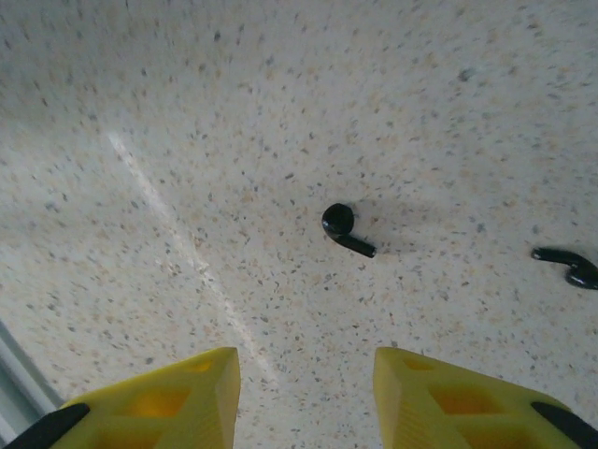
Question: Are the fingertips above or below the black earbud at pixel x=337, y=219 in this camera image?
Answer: below

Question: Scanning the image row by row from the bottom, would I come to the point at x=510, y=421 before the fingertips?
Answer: yes

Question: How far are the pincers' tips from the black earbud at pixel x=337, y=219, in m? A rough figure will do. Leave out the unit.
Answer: 0.09

